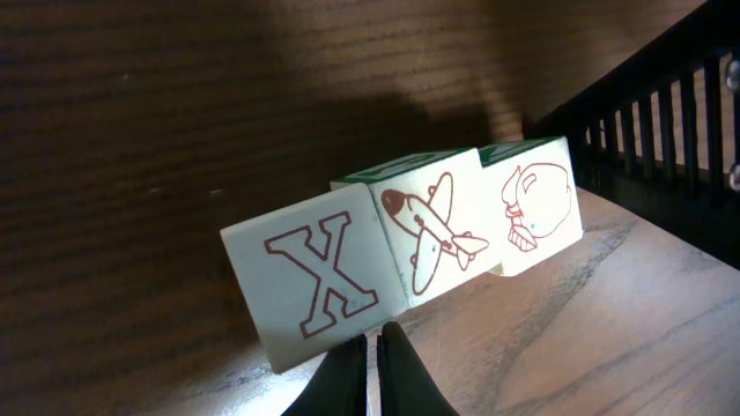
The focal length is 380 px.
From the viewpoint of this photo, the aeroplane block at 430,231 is 85 millimeters away.
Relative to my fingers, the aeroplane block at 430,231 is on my right.
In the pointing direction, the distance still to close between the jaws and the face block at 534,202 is 18 millimeters.
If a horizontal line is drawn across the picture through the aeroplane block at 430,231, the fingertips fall below it.
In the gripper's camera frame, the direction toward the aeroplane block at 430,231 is up.
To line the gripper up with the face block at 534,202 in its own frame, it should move 43 millimeters right and 31 millimeters up.
